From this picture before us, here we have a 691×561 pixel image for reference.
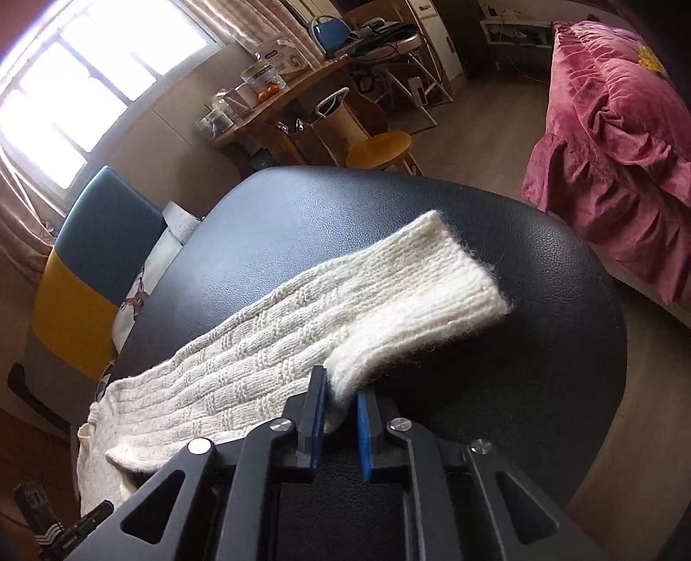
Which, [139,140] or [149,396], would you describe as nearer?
[149,396]

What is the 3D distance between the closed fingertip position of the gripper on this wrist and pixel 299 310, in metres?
0.055

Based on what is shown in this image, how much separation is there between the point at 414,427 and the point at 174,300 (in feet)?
1.132

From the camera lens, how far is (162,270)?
64.4cm

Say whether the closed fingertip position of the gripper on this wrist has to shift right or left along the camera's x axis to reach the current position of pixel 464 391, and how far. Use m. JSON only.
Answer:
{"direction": "right", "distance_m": 0.053}

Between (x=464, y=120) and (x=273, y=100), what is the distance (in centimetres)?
98.1

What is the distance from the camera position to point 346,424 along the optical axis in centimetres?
12.1

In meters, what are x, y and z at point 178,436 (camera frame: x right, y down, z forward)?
(-0.136, 0.116, 0.172)

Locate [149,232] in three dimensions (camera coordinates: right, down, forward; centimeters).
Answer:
(-68.2, -24.2, 74.8)

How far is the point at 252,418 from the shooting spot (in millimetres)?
144

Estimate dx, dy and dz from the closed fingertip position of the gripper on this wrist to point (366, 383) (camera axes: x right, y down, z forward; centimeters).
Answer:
(1.0, -0.1, -2.0)

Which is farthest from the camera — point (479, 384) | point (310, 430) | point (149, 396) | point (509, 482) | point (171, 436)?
point (149, 396)

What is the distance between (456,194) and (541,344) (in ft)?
0.365

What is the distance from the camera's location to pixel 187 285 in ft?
1.006

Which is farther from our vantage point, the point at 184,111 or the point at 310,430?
the point at 184,111

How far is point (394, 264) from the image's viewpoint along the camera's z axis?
14.7 cm

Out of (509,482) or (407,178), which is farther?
(407,178)

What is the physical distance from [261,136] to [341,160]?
12.46 inches

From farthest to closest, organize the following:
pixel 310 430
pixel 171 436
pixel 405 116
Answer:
pixel 405 116 > pixel 171 436 > pixel 310 430

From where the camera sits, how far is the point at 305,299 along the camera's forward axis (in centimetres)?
16.8

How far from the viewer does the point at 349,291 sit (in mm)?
153

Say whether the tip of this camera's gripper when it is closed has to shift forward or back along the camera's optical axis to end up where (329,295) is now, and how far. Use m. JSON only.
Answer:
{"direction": "forward", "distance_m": 0.030}

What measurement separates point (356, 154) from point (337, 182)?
27.87 inches

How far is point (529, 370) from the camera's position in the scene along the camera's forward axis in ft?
0.298

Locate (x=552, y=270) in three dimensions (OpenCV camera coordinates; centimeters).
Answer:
(10.8, -1.5, 10.3)

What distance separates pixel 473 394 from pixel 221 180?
50.87 inches

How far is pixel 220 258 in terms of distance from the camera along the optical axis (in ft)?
0.930
